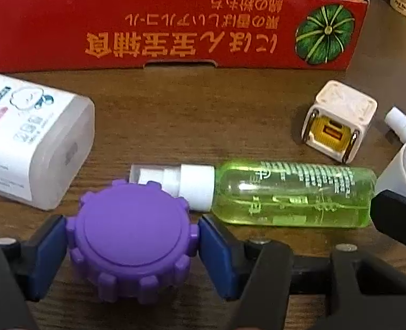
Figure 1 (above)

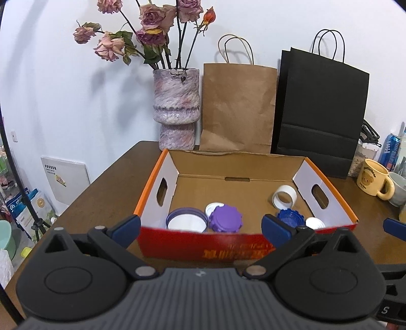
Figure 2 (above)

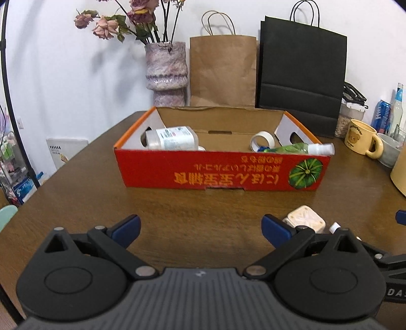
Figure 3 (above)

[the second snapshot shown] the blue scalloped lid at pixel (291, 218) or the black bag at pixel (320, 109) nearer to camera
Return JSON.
{"value": "blue scalloped lid"}
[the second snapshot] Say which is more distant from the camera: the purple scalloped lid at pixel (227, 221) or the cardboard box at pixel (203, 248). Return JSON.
{"value": "purple scalloped lid"}
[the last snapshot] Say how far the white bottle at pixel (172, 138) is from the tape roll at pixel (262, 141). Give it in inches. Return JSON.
{"value_in": 7.1}
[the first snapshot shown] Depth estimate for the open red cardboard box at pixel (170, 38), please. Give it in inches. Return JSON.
{"value_in": 11.5}
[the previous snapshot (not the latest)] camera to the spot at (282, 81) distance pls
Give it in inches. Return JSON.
{"value_in": 17.1}
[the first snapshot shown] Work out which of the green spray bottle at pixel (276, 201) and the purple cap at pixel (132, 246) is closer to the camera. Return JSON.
{"value": "purple cap"}
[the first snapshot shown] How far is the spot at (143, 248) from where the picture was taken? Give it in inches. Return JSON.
{"value_in": 5.5}
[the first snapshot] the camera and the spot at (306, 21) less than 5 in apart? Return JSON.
{"value": false}
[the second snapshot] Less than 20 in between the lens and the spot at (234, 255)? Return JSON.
{"value": true}
